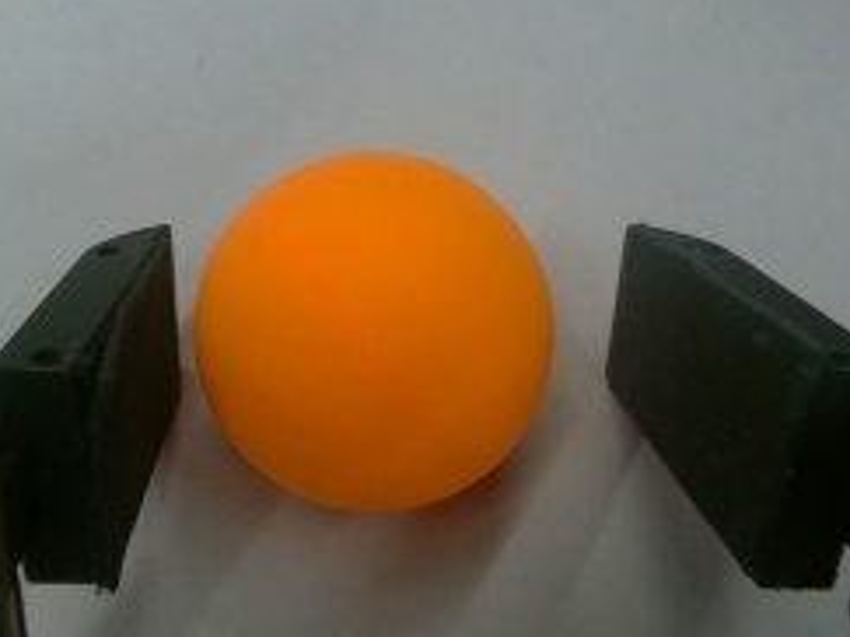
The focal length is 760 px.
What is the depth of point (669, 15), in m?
0.14
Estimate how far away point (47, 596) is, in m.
0.09
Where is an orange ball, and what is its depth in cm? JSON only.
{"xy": [376, 316], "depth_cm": 6.9}
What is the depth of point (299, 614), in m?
0.09
